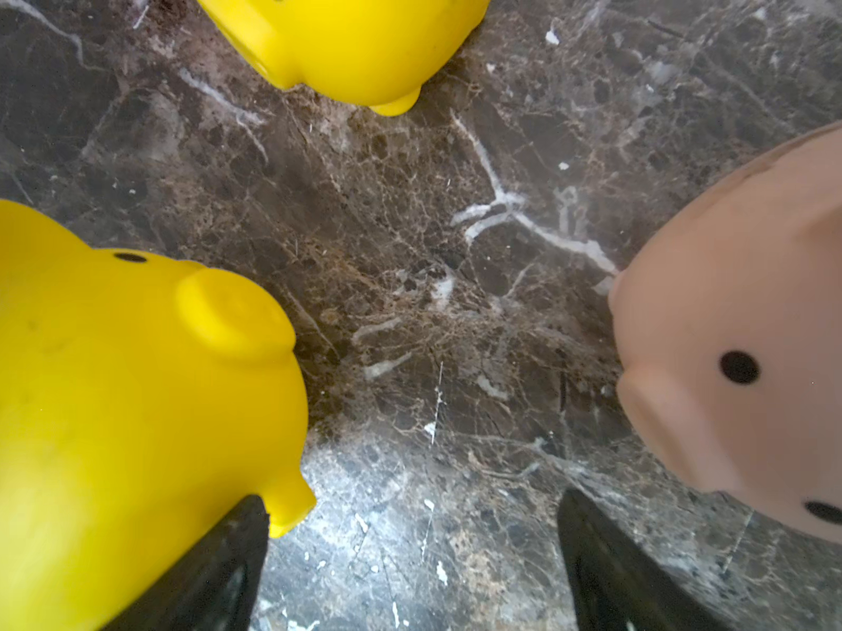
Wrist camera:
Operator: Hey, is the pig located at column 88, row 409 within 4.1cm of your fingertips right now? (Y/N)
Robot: N.
